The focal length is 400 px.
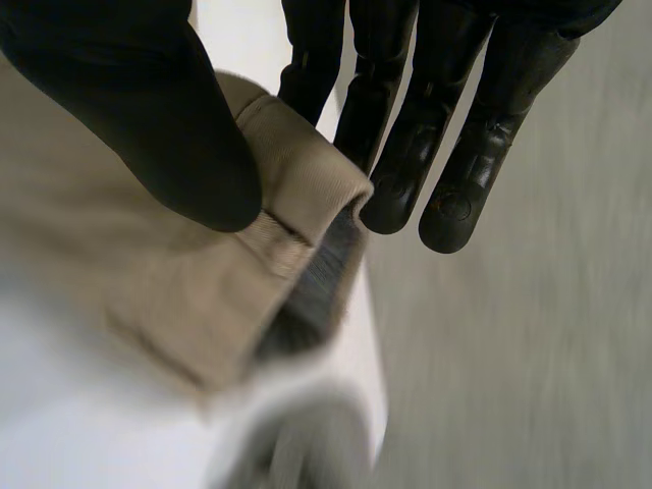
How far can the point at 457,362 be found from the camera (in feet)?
1.954

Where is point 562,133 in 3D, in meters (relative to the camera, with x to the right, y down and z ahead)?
(0.316, -0.141, 0.523)

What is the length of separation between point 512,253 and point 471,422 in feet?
0.848

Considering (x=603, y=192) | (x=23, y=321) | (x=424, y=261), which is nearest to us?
(x=23, y=321)

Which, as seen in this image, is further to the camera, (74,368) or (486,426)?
(486,426)

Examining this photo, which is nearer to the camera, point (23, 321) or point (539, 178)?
point (23, 321)

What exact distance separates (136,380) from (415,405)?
1.632ft

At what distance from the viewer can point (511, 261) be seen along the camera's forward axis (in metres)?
0.557

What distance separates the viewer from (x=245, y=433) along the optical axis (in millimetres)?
317

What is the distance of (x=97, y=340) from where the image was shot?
21.9 centimetres

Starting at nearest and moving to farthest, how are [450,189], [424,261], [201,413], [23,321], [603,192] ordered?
[450,189] < [23,321] < [201,413] < [603,192] < [424,261]

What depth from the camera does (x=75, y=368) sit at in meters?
0.206

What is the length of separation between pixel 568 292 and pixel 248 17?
20.44 inches

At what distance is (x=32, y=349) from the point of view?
0.189 m

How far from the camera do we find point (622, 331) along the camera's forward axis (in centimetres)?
50.8

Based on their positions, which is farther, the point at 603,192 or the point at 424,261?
the point at 424,261

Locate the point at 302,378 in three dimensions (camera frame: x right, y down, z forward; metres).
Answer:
(-0.021, 0.141, 0.411)

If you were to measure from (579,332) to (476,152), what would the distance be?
0.530 meters

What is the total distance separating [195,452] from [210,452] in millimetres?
15

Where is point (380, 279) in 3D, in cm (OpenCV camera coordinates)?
(9.2, 6.1, 63.9)

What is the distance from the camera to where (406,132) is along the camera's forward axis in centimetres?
12.5

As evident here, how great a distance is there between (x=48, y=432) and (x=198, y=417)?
10.1 cm

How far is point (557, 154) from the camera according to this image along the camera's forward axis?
52.7cm
